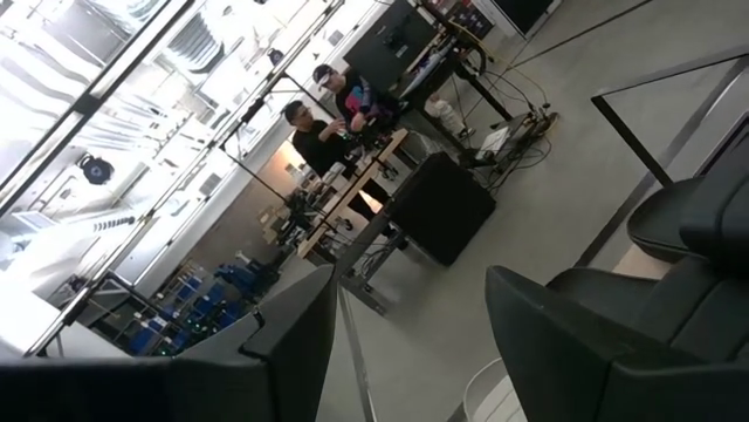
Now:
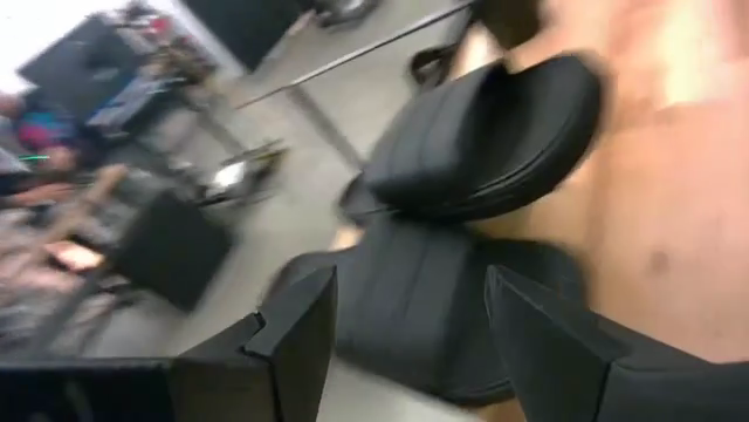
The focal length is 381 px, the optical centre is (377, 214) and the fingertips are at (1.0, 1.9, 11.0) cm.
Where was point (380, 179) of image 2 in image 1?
[701, 228]
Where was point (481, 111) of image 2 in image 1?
out of view
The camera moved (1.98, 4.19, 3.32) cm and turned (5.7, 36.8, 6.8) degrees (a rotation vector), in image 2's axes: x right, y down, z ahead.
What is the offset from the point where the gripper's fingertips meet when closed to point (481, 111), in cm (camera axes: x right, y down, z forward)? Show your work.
Match in image 1: out of view, so can't triangulate
Estimated depth ≈ 22.4 cm
Right of the camera = (x - centre x) * depth / focal length = (481 - 377) * 22.4 / 381 = 6.1 cm
Down from the camera = (y - centre y) * depth / focal length = (111 - 214) * 22.4 / 381 = -6.1 cm
Offset = (right, down, depth) - fingertips = (6.1, -6.1, 22.4) - (1.0, 1.9, 11.0) = (5.1, -8.0, 11.4) cm
Between the fingers? no
